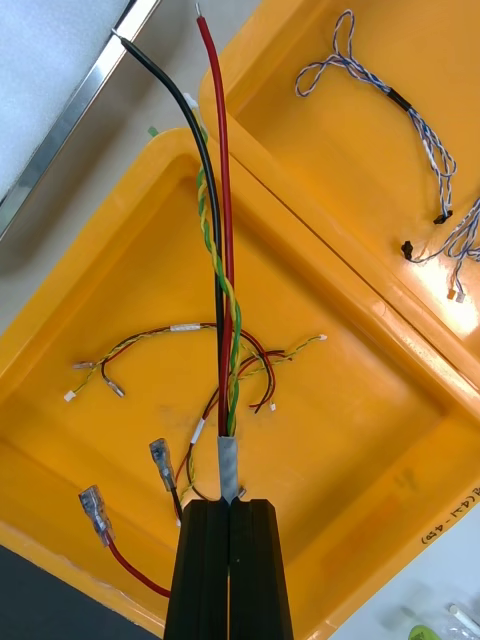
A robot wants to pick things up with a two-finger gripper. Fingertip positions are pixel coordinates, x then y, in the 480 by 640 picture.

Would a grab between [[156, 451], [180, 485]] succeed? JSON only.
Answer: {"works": false, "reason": "finger_hits_object"}

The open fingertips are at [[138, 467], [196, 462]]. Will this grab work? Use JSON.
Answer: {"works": true}

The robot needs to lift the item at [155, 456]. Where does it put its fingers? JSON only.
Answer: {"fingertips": [[149, 471], [188, 467]]}

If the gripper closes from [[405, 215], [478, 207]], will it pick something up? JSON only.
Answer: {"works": true}

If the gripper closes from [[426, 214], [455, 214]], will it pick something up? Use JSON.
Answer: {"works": true}

